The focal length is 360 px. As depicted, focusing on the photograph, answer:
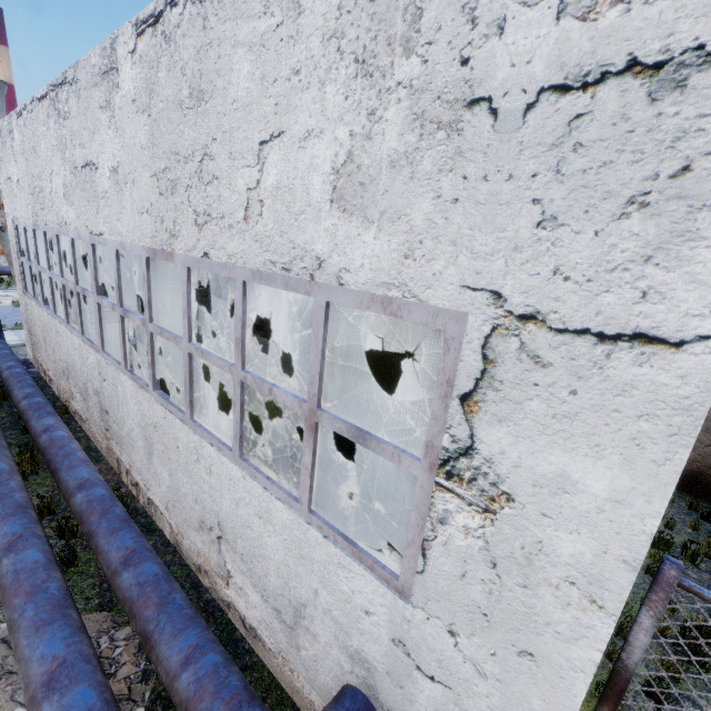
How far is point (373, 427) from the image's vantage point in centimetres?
968

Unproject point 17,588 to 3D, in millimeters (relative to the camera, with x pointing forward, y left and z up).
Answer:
(4199, 3996, -2749)

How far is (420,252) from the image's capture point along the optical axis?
2436 millimetres

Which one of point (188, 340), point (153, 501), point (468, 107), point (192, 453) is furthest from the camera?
point (153, 501)

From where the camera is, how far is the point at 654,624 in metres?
2.05

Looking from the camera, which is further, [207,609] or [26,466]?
[26,466]

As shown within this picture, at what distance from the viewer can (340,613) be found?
3607 mm

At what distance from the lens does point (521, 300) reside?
6.78ft

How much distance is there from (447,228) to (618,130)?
92cm

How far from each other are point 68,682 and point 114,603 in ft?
7.54

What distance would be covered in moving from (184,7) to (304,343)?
26.1 feet

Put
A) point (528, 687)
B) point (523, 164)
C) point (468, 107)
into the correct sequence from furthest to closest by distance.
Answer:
1. point (528, 687)
2. point (468, 107)
3. point (523, 164)

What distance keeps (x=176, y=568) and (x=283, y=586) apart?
2.99m

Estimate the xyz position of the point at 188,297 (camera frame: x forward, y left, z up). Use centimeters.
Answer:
(481, 226, 79)

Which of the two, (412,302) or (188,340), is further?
(188,340)

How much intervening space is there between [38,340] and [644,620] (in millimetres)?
16083

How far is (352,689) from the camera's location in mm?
3604

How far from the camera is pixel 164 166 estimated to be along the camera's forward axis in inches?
180

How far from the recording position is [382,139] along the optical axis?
8.18 ft

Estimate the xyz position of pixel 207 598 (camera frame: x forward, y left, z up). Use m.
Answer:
(5.62, 2.34, -3.84)

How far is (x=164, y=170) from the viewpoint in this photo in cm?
458

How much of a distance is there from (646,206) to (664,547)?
8.76 metres

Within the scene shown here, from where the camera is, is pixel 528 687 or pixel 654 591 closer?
pixel 654 591
